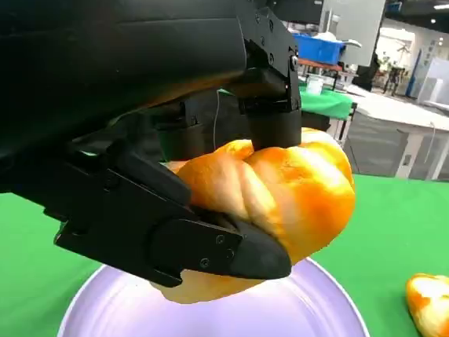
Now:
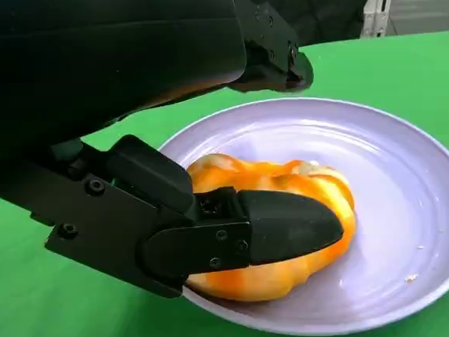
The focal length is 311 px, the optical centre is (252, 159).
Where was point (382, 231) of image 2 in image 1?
out of view
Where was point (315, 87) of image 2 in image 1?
hidden
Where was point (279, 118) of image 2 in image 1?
hidden
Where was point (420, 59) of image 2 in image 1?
[358, 202]
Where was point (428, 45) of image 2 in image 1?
[368, 189]
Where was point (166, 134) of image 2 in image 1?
hidden
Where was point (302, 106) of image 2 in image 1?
hidden
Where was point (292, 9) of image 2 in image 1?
hidden
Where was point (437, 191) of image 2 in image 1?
out of view
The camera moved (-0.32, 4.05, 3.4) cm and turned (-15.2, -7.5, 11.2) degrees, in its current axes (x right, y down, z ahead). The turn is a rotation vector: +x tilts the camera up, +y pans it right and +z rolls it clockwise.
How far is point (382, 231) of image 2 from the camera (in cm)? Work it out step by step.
Same point in image 1: out of view, so can't triangulate
Depth ~ 17.6 cm
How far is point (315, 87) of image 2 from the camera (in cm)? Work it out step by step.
Same point in image 1: hidden, so can't triangulate
Depth ~ 35.5 cm
